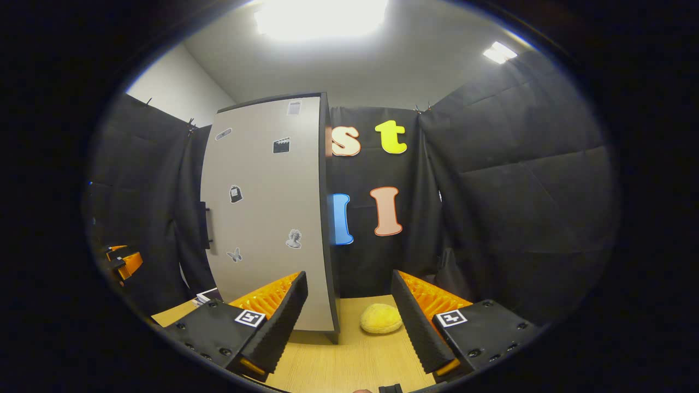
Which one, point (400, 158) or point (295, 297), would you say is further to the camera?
point (400, 158)

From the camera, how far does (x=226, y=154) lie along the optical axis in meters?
0.403

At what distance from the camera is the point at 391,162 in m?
1.023

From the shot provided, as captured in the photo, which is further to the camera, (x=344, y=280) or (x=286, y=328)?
(x=344, y=280)

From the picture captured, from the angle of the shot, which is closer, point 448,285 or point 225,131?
point 225,131

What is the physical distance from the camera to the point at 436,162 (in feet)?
3.130

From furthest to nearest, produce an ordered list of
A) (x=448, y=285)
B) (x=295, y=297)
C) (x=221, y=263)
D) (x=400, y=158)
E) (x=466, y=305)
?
(x=400, y=158), (x=448, y=285), (x=221, y=263), (x=295, y=297), (x=466, y=305)

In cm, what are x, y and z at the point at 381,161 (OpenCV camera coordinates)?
(18.8, -26.2, 101.8)

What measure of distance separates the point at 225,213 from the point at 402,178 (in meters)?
0.919

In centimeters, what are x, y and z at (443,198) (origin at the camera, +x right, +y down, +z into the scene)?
(53.3, -1.3, 90.7)

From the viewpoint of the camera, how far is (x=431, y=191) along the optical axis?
3.190ft

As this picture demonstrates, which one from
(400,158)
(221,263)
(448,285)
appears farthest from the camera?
(400,158)

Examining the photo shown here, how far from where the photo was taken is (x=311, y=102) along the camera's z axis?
1.362 ft

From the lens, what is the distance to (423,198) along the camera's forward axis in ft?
3.241

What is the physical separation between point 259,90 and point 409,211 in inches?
94.91

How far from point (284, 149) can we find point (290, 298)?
1.293 feet

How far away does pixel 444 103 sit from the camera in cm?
80.3

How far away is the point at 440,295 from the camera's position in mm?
95

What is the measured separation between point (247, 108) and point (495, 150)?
93.7 centimetres

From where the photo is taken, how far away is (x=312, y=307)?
395mm

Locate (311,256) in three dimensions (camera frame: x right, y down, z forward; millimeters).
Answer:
(-94, 155, 398)

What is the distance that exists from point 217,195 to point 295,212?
252 mm

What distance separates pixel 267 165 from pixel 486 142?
0.844 m
